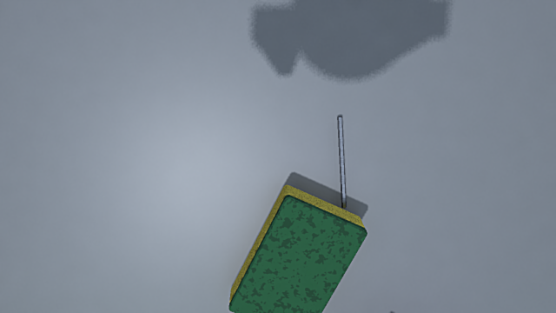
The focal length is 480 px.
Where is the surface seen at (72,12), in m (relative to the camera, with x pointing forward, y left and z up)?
(0.285, 0.122, 0.085)

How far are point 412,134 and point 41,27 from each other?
239 mm

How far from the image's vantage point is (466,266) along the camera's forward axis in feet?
1.130

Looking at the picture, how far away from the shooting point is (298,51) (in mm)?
296

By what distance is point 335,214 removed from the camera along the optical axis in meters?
0.310

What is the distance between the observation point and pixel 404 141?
1.035 feet

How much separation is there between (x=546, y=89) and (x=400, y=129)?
0.315 ft

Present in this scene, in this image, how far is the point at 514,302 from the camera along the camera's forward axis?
0.354m

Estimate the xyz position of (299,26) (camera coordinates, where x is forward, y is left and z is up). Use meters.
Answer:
(0.292, -0.013, 0.079)

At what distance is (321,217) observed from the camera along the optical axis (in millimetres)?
302

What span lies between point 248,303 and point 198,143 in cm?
11.1

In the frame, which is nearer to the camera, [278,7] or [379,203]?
[278,7]

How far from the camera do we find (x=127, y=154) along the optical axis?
312 millimetres

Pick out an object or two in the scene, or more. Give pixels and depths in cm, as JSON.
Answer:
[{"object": "sponge", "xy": [297, 256], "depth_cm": 31.0}]

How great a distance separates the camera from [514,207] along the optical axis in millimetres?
332

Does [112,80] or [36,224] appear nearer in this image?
[112,80]

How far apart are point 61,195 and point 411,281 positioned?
0.250 metres
